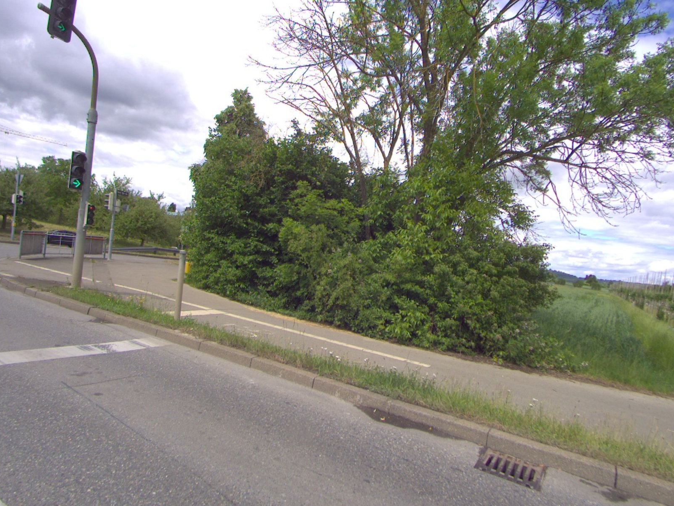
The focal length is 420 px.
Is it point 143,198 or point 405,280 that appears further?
point 143,198

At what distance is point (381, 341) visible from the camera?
395 inches

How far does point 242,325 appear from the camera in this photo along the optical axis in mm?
9131

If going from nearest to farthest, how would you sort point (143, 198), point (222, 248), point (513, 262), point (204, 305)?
point (513, 262) → point (204, 305) → point (222, 248) → point (143, 198)

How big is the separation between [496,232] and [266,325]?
5900mm

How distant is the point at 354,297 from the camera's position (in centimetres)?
1055

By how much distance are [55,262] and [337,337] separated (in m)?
13.3

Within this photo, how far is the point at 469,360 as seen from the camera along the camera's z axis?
368 inches

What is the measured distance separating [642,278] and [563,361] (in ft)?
131

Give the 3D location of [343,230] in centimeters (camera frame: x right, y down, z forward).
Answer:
(17, -62, 1198)

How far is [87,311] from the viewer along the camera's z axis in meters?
7.52

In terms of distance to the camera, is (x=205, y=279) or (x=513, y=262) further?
(x=205, y=279)

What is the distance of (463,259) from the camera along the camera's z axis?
10.3m

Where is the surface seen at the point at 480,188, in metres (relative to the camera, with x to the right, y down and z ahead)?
(4.02, -1.75, 11.77)

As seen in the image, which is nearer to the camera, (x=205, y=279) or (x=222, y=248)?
(x=222, y=248)

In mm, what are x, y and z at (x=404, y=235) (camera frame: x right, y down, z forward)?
(1897, -464, 11666)

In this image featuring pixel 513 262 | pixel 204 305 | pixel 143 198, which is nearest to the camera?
pixel 513 262

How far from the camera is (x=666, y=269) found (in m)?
27.3

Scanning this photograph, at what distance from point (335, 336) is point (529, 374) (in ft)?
14.0

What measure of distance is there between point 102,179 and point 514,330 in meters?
50.7

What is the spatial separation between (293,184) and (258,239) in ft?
6.84

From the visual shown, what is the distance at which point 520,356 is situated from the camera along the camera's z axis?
31.7ft

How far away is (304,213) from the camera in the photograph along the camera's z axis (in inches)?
471
